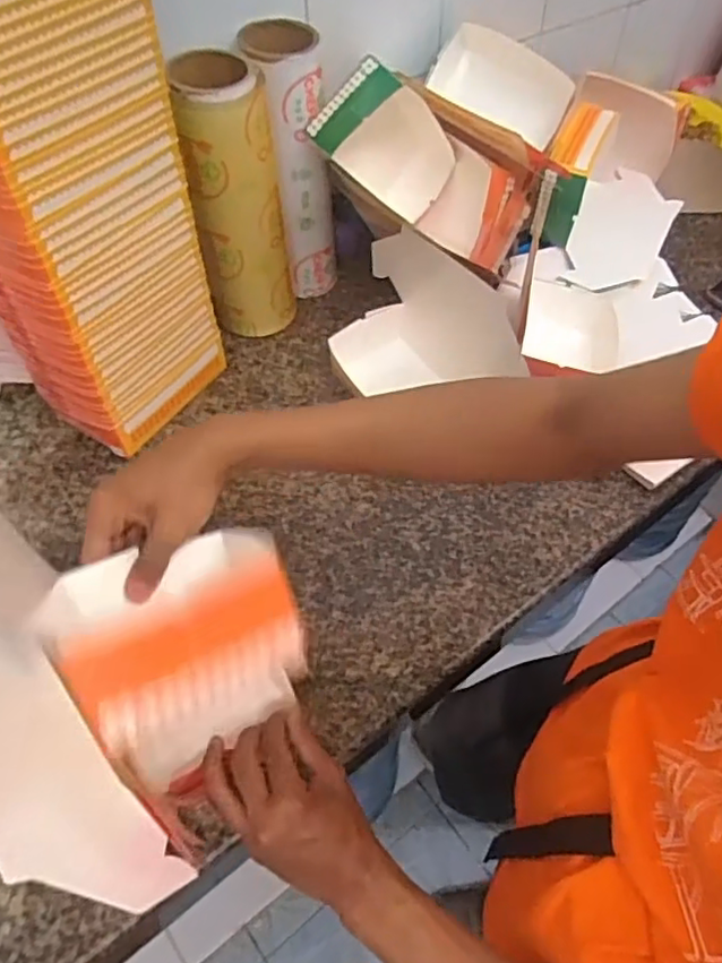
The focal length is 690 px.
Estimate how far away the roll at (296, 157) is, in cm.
85.4
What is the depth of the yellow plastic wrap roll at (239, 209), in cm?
79.7
